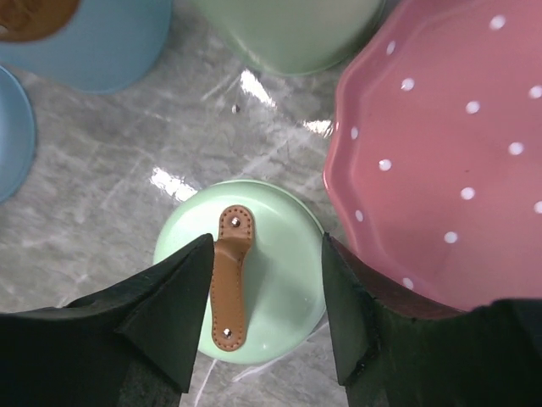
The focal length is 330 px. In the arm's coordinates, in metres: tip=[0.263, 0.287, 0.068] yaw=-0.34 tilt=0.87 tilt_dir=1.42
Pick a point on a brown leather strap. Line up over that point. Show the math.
Brown leather strap: at (235, 229)
Going straight down, the gripper lands at: (281, 233)
Error right in the image ≈ -0.025 m
Error up in the image ≈ 0.002 m
Image right, in the arm's axes = (cos(yaw), sin(yaw)) = (cos(-0.34), sin(-0.34)) = (0.943, -0.333)
Image up, in the arm's axes = (-sin(yaw), cos(yaw)) = (0.333, 0.943)
Move = error right * image right + error up * image up = -0.025 * (0.943, -0.333) + 0.002 * (0.333, 0.943) = (-0.023, 0.010) m
New position = tip + move = (0.263, 0.287) + (-0.023, 0.010) = (0.240, 0.297) m
Distance to move = sqrt((-0.023)^2 + 0.010^2) = 0.025 m
Lined up before moving (within 0.02 m)? 0.025 >= 0.02, so no
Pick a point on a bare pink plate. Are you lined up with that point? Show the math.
Bare pink plate: at (434, 169)
Going straight down, the gripper lands at: (281, 233)
Error right in the image ≈ 0.080 m
Error up in the image ≈ 0.035 m
Image right, in the arm's axes = (cos(yaw), sin(yaw)) = (cos(-0.34), sin(-0.34)) = (0.943, -0.333)
Image up, in the arm's axes = (-sin(yaw), cos(yaw)) = (0.333, 0.943)
Move = error right * image right + error up * image up = 0.080 * (0.943, -0.333) + 0.035 * (0.333, 0.943) = (0.087, 0.006) m
New position = tip + move = (0.263, 0.287) + (0.087, 0.006) = (0.350, 0.293) m
Distance to move = sqrt(0.087^2 + 0.006^2) = 0.087 m
Lined up (within 0.02 m)? 0.087 >= 0.02, so no
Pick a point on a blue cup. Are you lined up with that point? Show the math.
Blue cup: at (107, 46)
Going straight down, the gripper lands at: (281, 233)
Error right in the image ≈ -0.091 m
Error up in the image ≈ 0.101 m
Image right, in the arm's axes = (cos(yaw), sin(yaw)) = (cos(-0.34), sin(-0.34)) = (0.943, -0.333)
Image up, in the arm's axes = (-sin(yaw), cos(yaw)) = (0.333, 0.943)
Move = error right * image right + error up * image up = -0.091 * (0.943, -0.333) + 0.101 * (0.333, 0.943) = (-0.052, 0.126) m
New position = tip + move = (0.263, 0.287) + (-0.052, 0.126) = (0.211, 0.413) m
Distance to move = sqrt((-0.052)^2 + 0.126^2) = 0.136 m
Lined up (within 0.02 m)? 0.136 >= 0.02, so no
